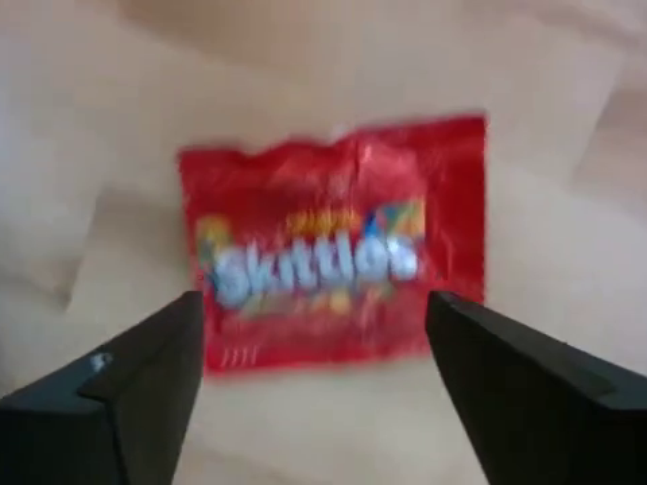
(1) What's the depth of the bench at (x=613, y=231) in this frame? Use cm.
Solution: 14.0 centimetres
(2) In three-dimensional space, how far apart are the surface at (x=232, y=268) and the surface at (x=355, y=359)? Use cm.
Solution: 4.8 centimetres
(3) Say the depth of the surface at (x=111, y=116). Use cm.
Solution: 12.9 centimetres
(4) Given 9.8 centimetres, is the surface at (x=123, y=93) nearer the camera than that?
Solution: no
(5) Give the depth of the surface at (x=124, y=103) relative to the camera. Use cm.
Solution: 12.8 centimetres
(6) Judge whether the surface at (x=545, y=61) lies more than 6 centimetres away from the camera.
Solution: yes
(7) Can you estimate how far the surface at (x=124, y=103) is from the bench at (x=613, y=231)? Use cm.
Solution: 15.4 centimetres
(8) What's the camera's distance to the surface at (x=232, y=268)? Use cm.
Solution: 13.0 centimetres
